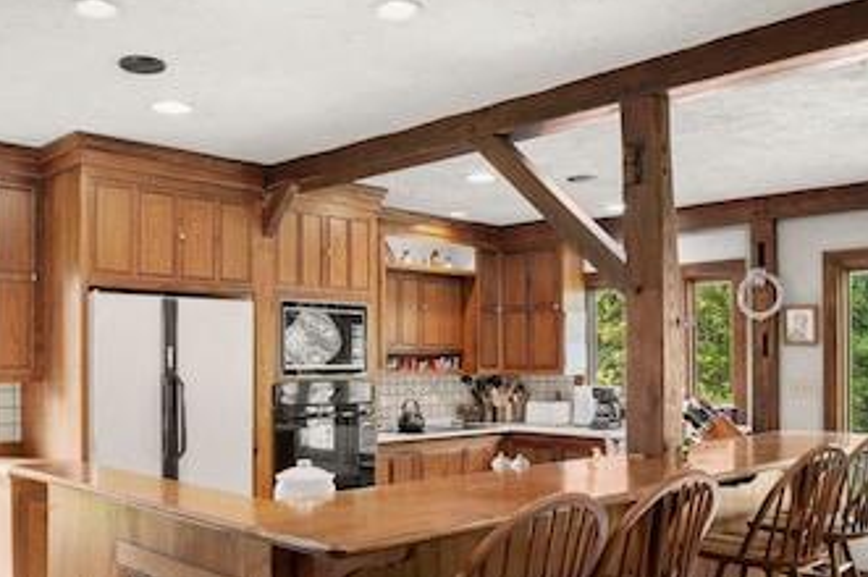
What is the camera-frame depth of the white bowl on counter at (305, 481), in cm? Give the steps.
Edges: (273, 485), (336, 485)
Real span across the view: about 17.5 cm
Apparent span = 336 - 273 = 63 px
Focal length: about 900 px
Distance from the camera = focal length * real span / apparent span = 900 * 17.5 / 63 = 250.0 cm
